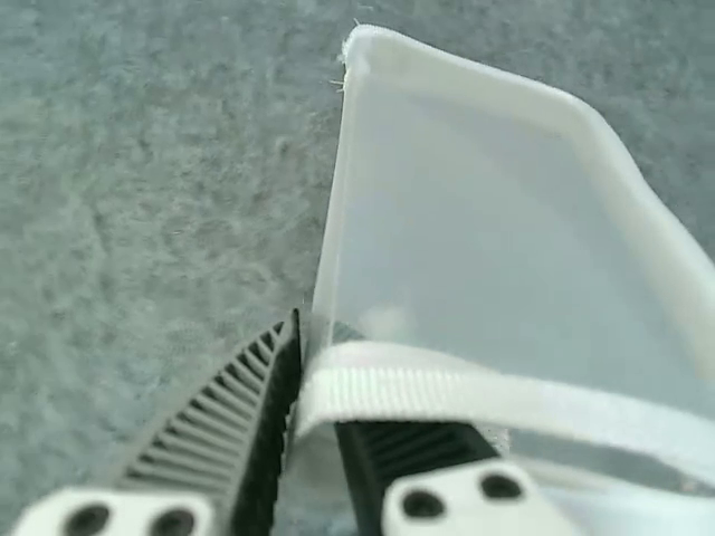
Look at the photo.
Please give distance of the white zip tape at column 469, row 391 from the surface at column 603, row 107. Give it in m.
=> 0.237 meters
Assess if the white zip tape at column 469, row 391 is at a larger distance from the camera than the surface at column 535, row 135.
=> no
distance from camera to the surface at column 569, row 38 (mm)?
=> 281 millimeters
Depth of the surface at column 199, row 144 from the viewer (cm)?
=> 24.0 centimeters
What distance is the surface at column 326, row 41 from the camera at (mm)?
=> 259 millimeters
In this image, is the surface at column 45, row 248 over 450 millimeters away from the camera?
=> no
